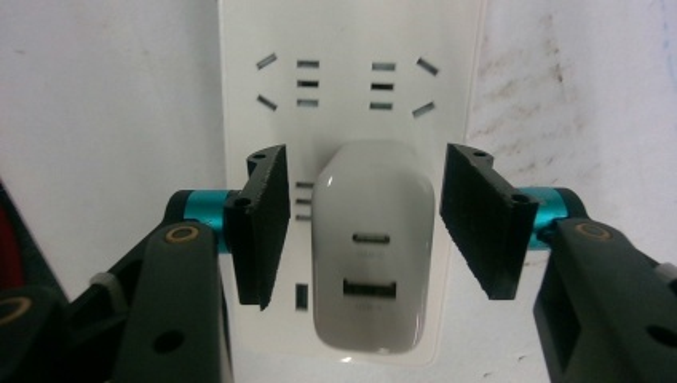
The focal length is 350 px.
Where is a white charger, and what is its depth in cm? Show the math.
Location: (372, 193)
Edges: (313, 246), (430, 246)
Span in pixels = 430 - 313 = 117 px
True span ≈ 2.8 cm
Depth = focal length · true span / span in pixels = 350 · 2.8 / 117 = 8.4 cm
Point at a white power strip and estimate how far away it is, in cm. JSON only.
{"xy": [348, 71], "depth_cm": 11.5}
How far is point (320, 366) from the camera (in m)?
0.183
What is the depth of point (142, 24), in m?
0.146
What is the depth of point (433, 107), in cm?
11.6
